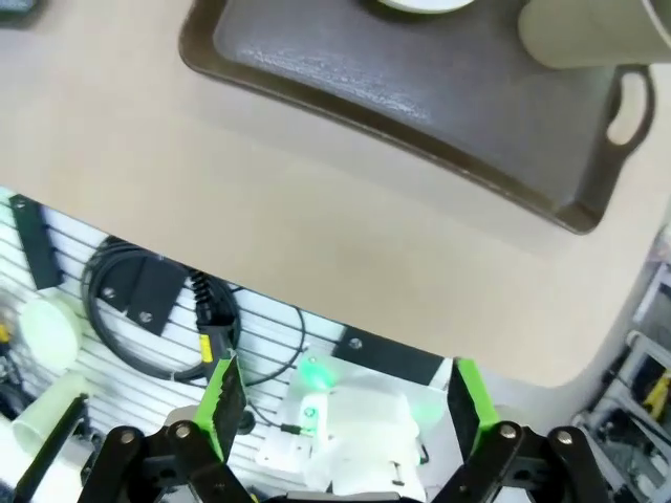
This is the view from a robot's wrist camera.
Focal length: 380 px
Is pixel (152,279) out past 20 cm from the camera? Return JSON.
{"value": true}
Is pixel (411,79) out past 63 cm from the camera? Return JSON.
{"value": false}
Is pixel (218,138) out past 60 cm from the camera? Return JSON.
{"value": false}
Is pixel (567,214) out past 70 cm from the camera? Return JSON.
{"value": false}
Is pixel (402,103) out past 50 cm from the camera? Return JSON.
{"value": false}
